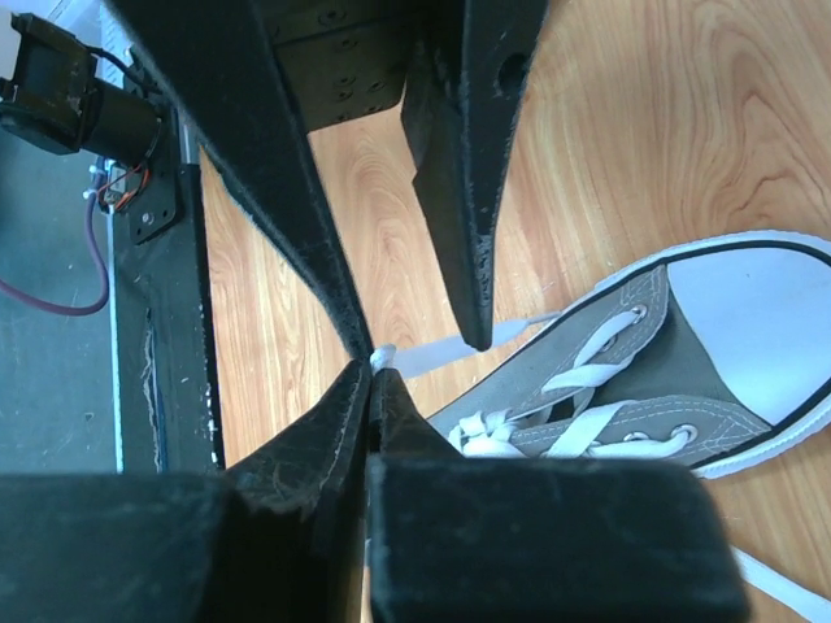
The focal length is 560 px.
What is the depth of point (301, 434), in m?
0.097
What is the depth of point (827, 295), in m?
0.187
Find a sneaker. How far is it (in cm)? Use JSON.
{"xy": [719, 347], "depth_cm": 20.2}
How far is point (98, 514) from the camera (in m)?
0.033
